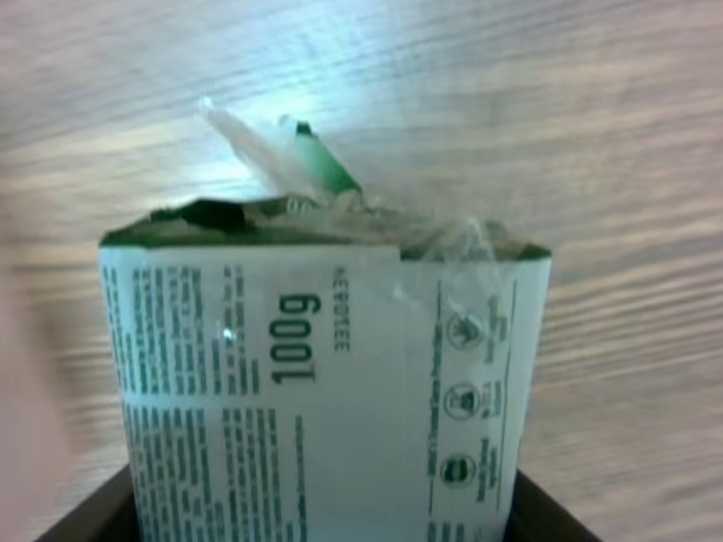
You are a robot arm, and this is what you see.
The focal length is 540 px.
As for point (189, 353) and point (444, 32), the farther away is point (444, 32).
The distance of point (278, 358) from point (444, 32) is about 0.147 m.
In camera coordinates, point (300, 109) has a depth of 0.177 m.
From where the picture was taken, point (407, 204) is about 0.185 m away.
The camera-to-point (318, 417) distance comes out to 0.065 m.
